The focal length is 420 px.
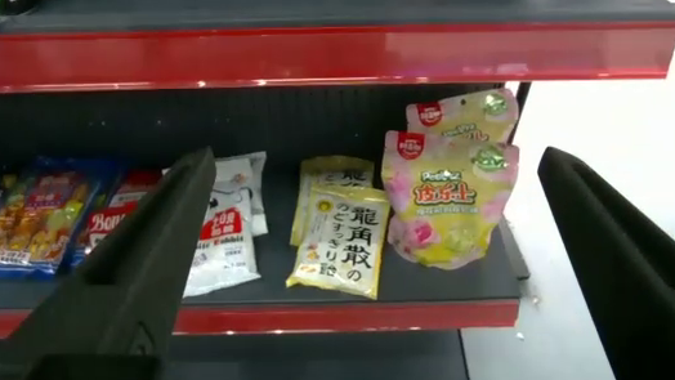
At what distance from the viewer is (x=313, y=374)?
95.5 cm

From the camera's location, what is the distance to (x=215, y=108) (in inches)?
27.99

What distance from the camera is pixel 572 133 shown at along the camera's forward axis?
63.77 inches

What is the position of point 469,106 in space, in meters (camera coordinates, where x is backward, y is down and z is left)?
(-0.589, -0.117, -0.184)

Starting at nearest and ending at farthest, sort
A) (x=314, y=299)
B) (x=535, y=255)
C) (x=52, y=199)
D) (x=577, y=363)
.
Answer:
(x=314, y=299), (x=52, y=199), (x=577, y=363), (x=535, y=255)

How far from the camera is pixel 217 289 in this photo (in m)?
0.614

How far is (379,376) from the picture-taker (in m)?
0.949

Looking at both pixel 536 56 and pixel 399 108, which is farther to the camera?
pixel 399 108

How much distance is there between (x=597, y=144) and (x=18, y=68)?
1757 millimetres

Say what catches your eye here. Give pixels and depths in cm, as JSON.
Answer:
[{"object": "yellow-and-white packet", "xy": [344, 235], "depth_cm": 65.0}]

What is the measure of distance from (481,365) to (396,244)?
0.665m

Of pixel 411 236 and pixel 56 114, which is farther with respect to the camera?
pixel 56 114

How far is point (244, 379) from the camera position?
94.9cm

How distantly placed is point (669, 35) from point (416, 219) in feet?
1.163

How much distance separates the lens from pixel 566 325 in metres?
1.177

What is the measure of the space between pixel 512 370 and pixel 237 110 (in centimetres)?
94.5

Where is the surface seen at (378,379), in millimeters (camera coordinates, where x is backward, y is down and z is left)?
(-948, 412, -90)

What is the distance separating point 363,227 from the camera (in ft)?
2.176
